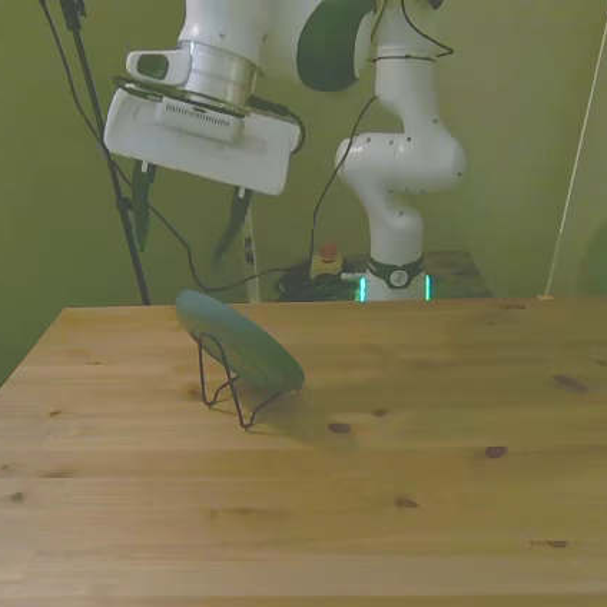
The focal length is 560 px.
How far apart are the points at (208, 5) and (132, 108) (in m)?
0.127
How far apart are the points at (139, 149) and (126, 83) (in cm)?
6.4
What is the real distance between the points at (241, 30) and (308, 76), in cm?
9.7
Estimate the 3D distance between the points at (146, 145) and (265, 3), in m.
0.187
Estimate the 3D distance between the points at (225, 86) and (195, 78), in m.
0.030
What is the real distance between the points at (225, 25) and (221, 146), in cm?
11.5
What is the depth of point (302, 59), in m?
0.608
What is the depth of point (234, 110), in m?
0.592
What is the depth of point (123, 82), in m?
0.568
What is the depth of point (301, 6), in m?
0.594
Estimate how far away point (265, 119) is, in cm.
59.7
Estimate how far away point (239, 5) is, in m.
0.542
